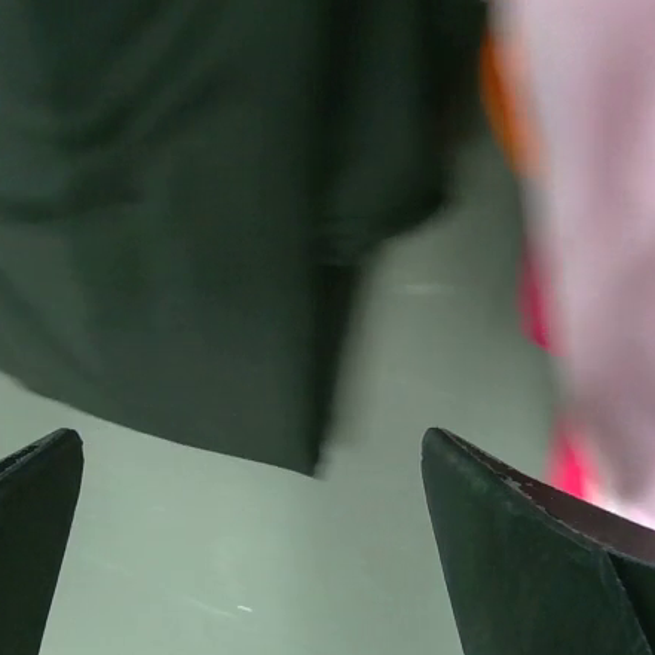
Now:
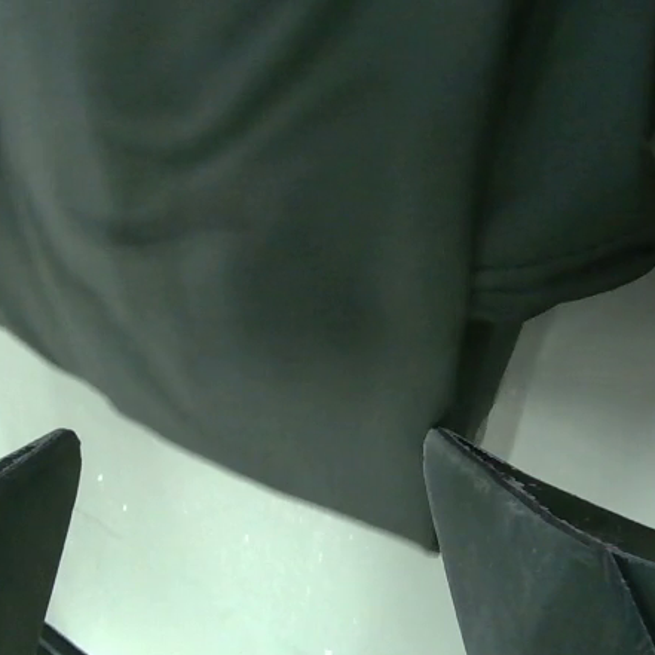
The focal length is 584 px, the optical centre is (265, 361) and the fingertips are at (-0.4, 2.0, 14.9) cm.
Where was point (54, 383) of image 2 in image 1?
out of view
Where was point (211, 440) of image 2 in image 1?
[118, 398]
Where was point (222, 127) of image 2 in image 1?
[113, 116]
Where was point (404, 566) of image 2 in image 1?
[297, 501]
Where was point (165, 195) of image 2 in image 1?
[65, 176]
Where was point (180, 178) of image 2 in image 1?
[78, 161]
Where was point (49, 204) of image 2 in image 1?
out of view
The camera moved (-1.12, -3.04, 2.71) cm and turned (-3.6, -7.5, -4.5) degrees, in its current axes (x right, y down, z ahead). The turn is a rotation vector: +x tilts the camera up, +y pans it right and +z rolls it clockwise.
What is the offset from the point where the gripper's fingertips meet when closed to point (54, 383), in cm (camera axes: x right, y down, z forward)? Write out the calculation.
Same point in image 1: out of view, so can't triangulate
Estimated depth: about 30.3 cm
Right of the camera = (x - centre x) * depth / focal length = (54 - 265) * 30.3 / 584 = -10.9 cm
Down from the camera = (y - centre y) * depth / focal length = (383 - 361) * 30.3 / 584 = 1.1 cm
From the fingertips = (right, down, depth) - fingertips = (-10.9, 1.1, 30.3) - (-0.4, 2.0, 14.9) = (-10.5, -0.9, 15.4) cm
Is that point where the fingertips would close? no
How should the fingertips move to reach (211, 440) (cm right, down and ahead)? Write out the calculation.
Same point in image 1: (118, 398)
Lens distortion: small
Without the rotation = (118, 398) rotated by (3.6, 7.5, 4.5) degrees = (196, 352)
Disparity in y = 352 - 440 = -88 px
Pixels from centre = 352 - 361 = -9 px
Depth = (focal length * move down - pixels from centre * move ahead) / disparity = (584 * (-3.04) - (-9) * 2.71) / (-88) = (-1775.36 - (-24.39)) / (-88) = -1750.97 / (-88) = 19.9 cm
Right of the camera = (x - centre x) * depth / focal length = (211 - 265) * 19.9 / 584 = -1.8 cm
Down from the camera = (y - centre y) * depth / focal length = (440 - 361) * 19.9 / 584 = 2.7 cm
From the fingertips = (right, down, depth) - fingertips = (-1.8, 2.7, 19.9) - (-0.4, 2.0, 14.9) = (-1.4, 0.7, 5.0) cm
Is that point where the fingertips would close? no
